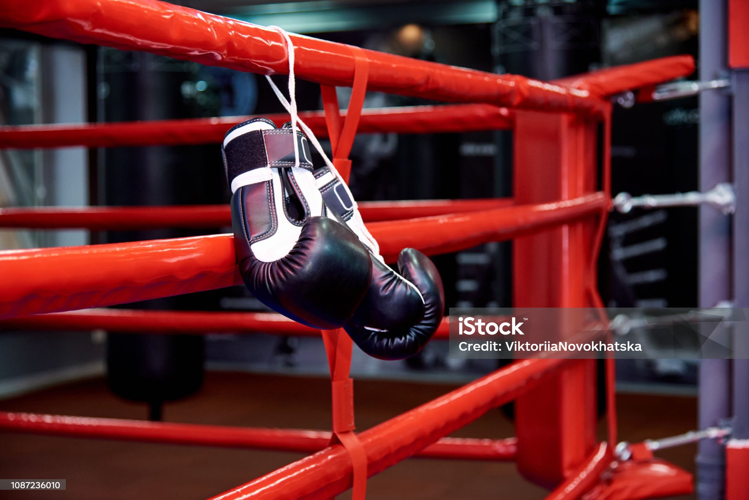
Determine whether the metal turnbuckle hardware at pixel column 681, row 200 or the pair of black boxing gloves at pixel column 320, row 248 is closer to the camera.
the pair of black boxing gloves
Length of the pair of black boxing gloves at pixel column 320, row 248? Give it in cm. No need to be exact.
approx. 33 cm
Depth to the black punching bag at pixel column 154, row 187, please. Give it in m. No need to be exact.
approx. 4.08 m
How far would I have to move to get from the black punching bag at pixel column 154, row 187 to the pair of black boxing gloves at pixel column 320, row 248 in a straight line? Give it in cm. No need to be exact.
approx. 300 cm
